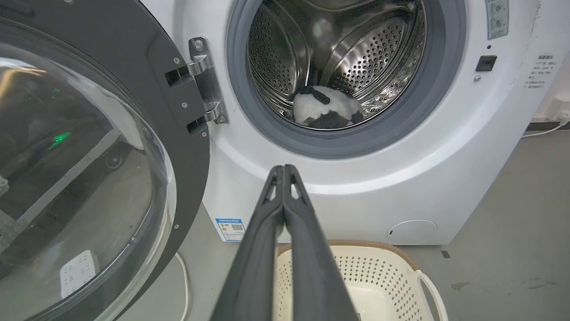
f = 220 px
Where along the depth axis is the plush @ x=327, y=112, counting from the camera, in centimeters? It's roughly 52.0 cm from the lens.
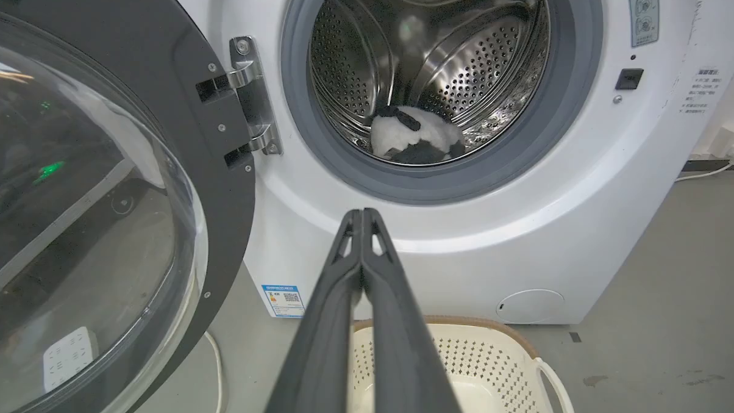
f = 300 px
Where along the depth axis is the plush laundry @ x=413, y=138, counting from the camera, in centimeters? It's roughly 52.4 cm from the lens.
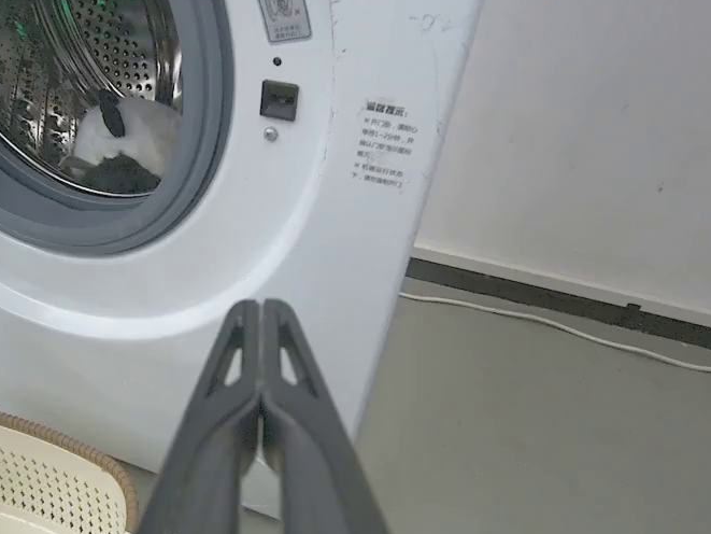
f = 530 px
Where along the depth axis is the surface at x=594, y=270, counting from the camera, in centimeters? It's roughly 94.5 cm from the lens.
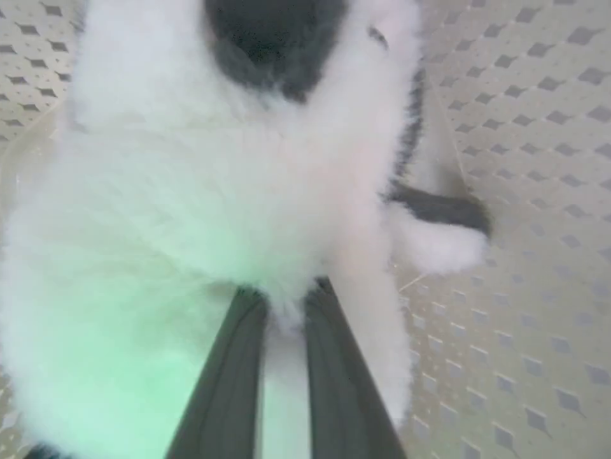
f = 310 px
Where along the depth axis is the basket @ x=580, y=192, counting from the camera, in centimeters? It's roughly 12.1 cm from the lens.
